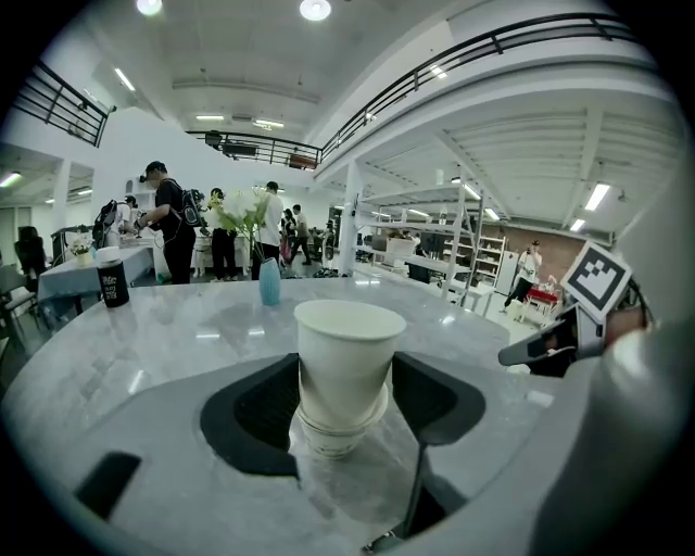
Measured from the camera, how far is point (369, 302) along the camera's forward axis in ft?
1.673

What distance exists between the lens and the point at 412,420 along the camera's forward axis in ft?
0.213

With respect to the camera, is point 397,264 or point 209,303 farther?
point 397,264

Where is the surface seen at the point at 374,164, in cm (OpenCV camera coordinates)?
(58.4, -246.3, 328.1)

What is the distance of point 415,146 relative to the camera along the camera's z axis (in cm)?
211.1

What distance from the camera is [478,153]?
1945 millimetres

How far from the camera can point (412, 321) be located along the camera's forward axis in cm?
41.2

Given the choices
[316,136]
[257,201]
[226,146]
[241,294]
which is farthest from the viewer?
[316,136]

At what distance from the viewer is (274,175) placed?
4.005 metres

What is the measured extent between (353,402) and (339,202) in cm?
609.0

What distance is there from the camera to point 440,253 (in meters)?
5.704

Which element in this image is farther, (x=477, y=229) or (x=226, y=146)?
(x=226, y=146)

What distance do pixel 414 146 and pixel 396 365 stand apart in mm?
3049

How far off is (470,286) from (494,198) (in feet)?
8.743

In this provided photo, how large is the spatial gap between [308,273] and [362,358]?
3.540 m

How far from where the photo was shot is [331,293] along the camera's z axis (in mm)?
549

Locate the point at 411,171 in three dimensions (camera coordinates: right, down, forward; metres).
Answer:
(1.439, -2.354, 3.271)

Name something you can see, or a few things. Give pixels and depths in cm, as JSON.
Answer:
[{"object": "nested paper cups", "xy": [349, 337], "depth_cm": 6.8}]
